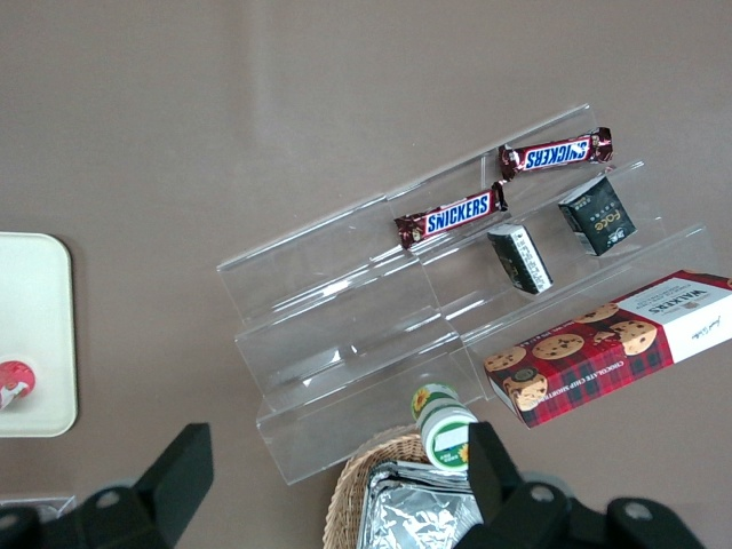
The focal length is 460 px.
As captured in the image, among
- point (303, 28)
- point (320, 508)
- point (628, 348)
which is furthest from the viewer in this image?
point (320, 508)

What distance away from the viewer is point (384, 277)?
570mm

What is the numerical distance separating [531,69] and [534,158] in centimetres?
12.0

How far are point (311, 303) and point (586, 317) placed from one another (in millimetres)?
318

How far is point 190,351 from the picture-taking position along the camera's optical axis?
58.0cm

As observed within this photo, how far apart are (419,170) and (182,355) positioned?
1.250ft

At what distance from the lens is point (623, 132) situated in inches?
22.94

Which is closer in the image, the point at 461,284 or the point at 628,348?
the point at 628,348

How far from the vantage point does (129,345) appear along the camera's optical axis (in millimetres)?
574

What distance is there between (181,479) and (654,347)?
1.316ft

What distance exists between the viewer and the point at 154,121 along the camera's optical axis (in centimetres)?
54.5

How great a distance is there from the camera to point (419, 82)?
559mm

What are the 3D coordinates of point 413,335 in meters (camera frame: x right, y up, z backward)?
(0.050, -0.080, -0.561)

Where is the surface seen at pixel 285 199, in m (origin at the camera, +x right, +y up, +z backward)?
(-0.109, 0.089, -0.564)

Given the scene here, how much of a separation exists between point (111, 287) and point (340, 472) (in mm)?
376

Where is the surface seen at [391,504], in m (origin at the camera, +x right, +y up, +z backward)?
(0.023, -0.286, -0.558)

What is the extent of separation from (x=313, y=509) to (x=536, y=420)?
0.37 m

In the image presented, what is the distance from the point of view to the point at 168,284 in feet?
1.86

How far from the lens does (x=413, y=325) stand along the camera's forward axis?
0.58 m

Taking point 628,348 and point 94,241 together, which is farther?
point 94,241

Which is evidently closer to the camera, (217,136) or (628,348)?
(628,348)

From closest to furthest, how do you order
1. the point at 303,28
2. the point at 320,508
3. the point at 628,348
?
the point at 628,348 < the point at 303,28 < the point at 320,508

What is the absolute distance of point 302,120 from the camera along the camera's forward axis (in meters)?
0.56
